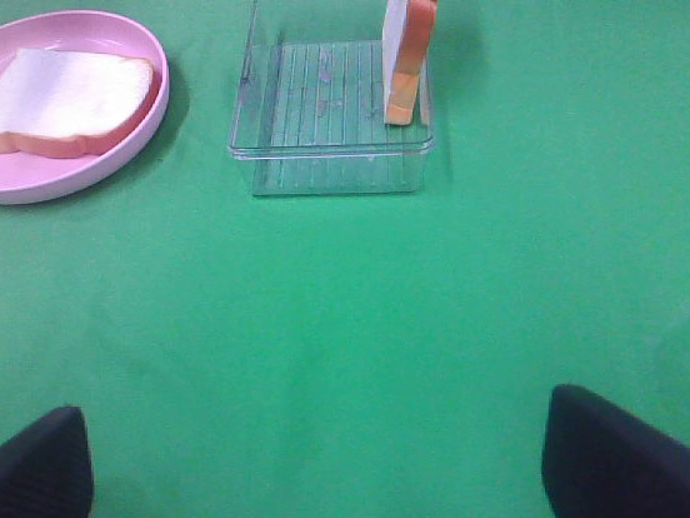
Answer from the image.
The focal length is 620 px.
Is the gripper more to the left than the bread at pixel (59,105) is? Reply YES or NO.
NO
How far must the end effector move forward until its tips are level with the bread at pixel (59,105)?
0.379 metres
